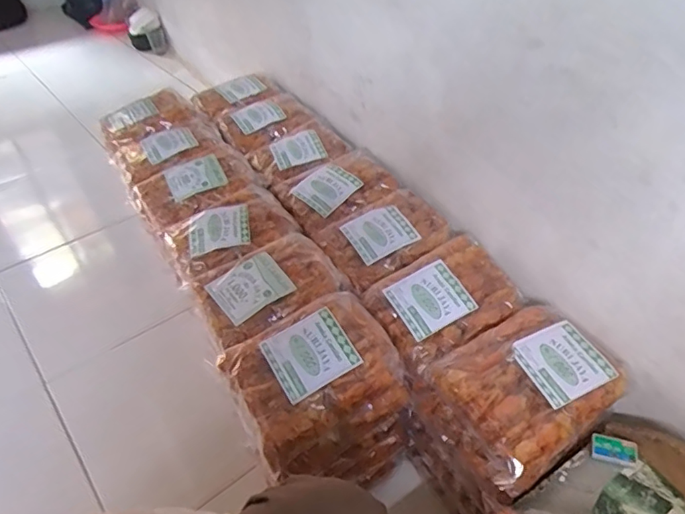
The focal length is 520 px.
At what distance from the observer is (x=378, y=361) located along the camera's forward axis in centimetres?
64.4

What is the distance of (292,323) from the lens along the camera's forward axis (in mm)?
680

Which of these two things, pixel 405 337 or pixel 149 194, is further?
pixel 149 194

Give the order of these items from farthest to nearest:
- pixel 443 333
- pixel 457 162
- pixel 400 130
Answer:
pixel 400 130
pixel 457 162
pixel 443 333

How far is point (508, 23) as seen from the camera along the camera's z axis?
1.950ft

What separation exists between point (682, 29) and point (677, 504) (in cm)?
51.3

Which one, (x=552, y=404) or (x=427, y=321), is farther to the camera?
(x=427, y=321)

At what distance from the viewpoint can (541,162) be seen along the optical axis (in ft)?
2.102

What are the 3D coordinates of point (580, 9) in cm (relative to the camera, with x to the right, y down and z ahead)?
(24.1, -25.1, 50.9)

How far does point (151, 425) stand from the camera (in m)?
1.096

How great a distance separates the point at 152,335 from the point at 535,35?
0.877 m

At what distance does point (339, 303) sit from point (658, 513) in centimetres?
44.9

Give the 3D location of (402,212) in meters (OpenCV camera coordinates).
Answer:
(0.102, -0.075, 0.860)

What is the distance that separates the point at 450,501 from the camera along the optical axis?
2.420 feet

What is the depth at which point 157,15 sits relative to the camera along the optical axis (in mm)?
2178

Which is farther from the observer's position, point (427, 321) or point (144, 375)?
point (144, 375)

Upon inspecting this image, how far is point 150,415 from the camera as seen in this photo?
3.585 ft

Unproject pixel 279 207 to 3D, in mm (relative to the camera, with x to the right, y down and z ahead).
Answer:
(-108, -85, 904)

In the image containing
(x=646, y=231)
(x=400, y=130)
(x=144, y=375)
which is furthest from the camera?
(x=144, y=375)

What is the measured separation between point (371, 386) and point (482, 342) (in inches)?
6.05

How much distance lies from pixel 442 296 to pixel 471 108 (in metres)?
0.268

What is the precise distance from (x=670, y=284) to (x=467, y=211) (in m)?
0.341

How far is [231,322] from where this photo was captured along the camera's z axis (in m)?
0.732
